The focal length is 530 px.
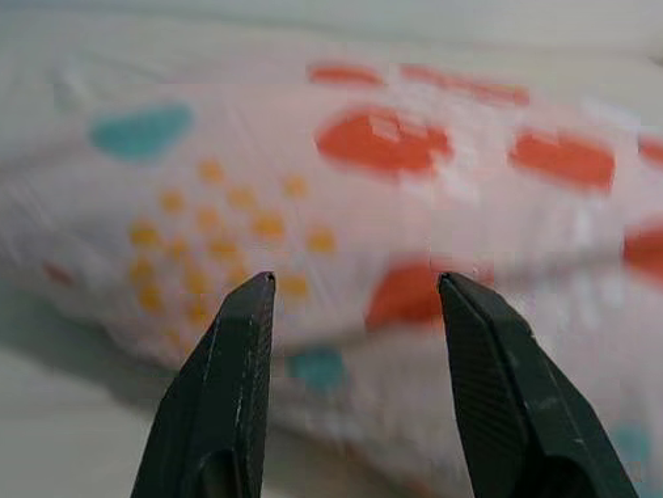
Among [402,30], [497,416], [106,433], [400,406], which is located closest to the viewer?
[497,416]

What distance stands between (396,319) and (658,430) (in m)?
0.11

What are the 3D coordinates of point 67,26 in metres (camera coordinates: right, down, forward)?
(-0.411, -0.345, 0.785)

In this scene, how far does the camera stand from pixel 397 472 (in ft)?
0.84

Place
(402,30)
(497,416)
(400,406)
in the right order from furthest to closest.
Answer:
(402,30), (400,406), (497,416)

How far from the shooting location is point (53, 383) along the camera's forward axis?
13.30 inches

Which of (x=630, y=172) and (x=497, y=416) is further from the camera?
(x=630, y=172)

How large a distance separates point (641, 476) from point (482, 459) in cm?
16.9

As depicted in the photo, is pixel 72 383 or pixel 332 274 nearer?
pixel 332 274

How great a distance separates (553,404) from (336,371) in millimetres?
179

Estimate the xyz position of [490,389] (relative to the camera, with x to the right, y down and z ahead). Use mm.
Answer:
(24, 21, 82)

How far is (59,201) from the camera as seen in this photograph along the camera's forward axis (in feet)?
0.93

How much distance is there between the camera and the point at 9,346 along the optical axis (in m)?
0.35

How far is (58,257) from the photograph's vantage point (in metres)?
0.28

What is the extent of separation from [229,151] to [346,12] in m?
0.70

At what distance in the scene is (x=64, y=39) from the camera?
2.487 ft

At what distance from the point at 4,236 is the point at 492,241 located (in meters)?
0.26

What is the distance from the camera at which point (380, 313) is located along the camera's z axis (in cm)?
24.0

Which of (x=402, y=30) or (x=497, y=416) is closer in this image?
(x=497, y=416)

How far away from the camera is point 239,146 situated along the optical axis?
0.939 feet

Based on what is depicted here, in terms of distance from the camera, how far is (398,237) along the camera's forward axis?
250 mm

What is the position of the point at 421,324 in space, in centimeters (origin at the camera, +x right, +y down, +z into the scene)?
(3.9, 3.3, 23.6)

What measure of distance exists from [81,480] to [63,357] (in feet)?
0.30
